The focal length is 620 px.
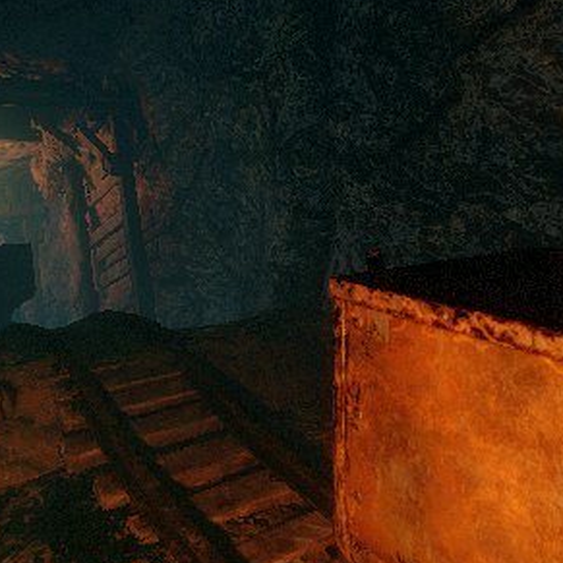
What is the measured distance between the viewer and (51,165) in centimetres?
1106

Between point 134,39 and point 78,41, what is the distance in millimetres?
900

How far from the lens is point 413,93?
16.8 feet

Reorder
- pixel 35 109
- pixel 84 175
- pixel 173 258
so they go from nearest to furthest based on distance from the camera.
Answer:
pixel 173 258, pixel 35 109, pixel 84 175

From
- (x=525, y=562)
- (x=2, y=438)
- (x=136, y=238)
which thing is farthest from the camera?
(x=136, y=238)

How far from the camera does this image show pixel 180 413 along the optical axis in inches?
159

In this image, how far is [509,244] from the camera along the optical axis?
4.73 m

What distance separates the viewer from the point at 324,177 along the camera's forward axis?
6.15 m

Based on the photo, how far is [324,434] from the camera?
4152 mm

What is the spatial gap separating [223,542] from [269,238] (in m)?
3.91

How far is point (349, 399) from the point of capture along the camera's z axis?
5.46 feet

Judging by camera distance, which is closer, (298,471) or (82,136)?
(298,471)

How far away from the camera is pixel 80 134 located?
33.6 feet

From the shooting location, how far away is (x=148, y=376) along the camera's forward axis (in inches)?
168

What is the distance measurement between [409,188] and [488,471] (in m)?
4.19

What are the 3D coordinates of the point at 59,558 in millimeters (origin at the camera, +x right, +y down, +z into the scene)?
(-949, 1165, 2925)

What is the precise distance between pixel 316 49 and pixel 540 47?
2.58 m

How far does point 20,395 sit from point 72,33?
636cm

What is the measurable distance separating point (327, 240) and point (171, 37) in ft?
13.5

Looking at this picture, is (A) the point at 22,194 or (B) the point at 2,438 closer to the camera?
(B) the point at 2,438

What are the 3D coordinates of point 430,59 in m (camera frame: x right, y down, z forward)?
(1.25, -1.86, 4.89)

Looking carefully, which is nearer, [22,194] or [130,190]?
[130,190]

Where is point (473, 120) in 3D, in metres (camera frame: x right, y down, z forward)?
(1.53, -1.29, 4.72)
